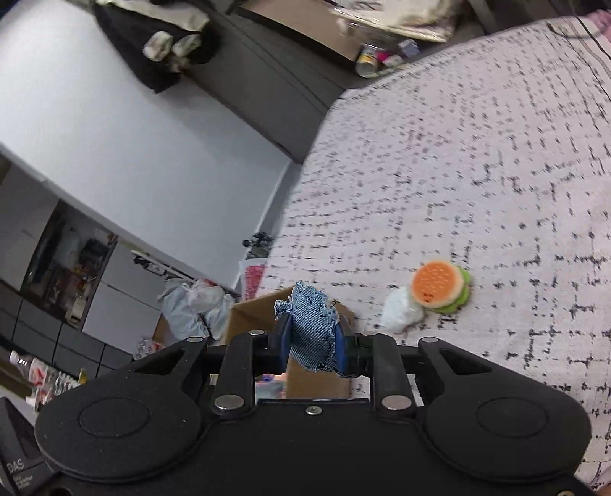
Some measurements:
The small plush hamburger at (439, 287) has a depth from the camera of 9.6 in.
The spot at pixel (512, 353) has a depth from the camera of 7.3 in.
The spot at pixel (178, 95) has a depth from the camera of 49.9 in.
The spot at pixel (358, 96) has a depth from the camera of 24.0 in.
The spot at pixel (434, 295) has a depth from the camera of 9.6 in.
